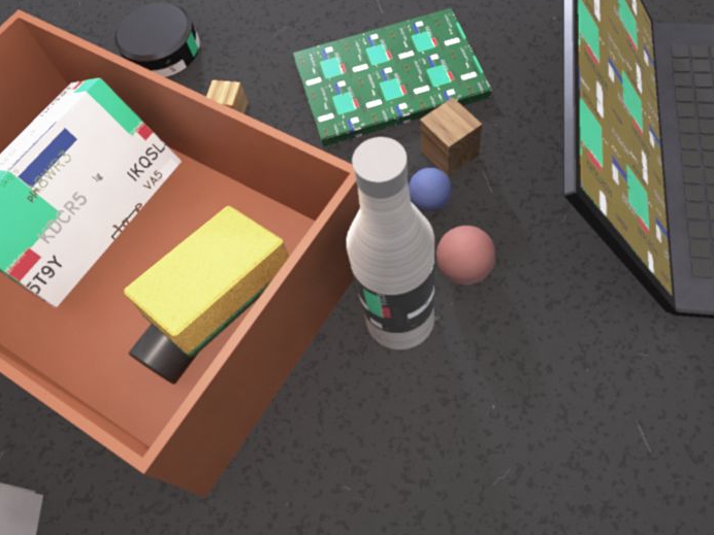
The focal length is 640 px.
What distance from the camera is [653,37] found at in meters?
0.65

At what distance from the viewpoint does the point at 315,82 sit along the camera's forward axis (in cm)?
67.4

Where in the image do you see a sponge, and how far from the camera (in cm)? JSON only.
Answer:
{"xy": [208, 279], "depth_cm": 49.3}

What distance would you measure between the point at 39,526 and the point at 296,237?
1.044ft

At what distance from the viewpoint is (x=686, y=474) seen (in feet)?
1.56

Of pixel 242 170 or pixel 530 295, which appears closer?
pixel 530 295

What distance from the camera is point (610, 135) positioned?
46.8 centimetres

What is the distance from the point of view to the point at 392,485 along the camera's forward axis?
49.6cm

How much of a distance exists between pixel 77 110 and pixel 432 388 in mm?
376

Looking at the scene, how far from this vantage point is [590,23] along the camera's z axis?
484 mm

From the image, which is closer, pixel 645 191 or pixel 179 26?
pixel 645 191

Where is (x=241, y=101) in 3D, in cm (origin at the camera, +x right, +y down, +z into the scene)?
(-11.9, -17.2, 67.2)

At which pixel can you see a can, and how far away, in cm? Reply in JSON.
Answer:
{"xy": [158, 38], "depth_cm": 69.6}

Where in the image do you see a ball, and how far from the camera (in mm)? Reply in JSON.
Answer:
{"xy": [429, 189], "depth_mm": 571}

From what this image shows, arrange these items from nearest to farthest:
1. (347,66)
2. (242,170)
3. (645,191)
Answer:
1. (645,191)
2. (242,170)
3. (347,66)

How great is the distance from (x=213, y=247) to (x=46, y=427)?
0.21 metres

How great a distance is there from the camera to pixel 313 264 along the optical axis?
484 mm

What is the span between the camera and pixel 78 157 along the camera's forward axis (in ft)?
1.81

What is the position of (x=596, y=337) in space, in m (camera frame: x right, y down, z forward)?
(0.202, 0.059, 0.530)

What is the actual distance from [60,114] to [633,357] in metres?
0.52
